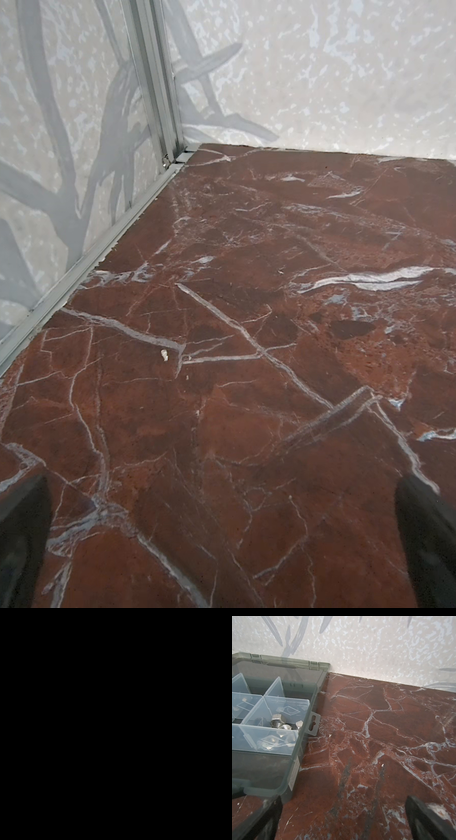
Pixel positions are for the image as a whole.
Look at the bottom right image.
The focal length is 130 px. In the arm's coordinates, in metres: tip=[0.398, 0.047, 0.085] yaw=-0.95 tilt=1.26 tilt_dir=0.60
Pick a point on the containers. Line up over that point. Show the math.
Containers: at (252, 713)
Spot straight below the gripper: (335, 824)
Error right in the image ≈ -0.121 m
Error up in the image ≈ 0.109 m
Image right, in the arm's axes = (cos(yaw), sin(yaw)) = (cos(-0.95), sin(-0.95)) = (0.582, -0.813)
Image up, in the arm's axes = (-sin(yaw), cos(yaw)) = (0.813, 0.582)
Move = error right × image right + error up × image up = -0.121 × (0.582, -0.813) + 0.109 × (0.813, 0.582) = (0.018, 0.162) m
Target = tip + move = (0.398, 0.047) + (0.018, 0.162) = (0.416, 0.209) m
Length of the move = √(0.018² + 0.162²) = 0.163 m
Lined up already (within 0.02 m)? 0.163 ≥ 0.02, so no
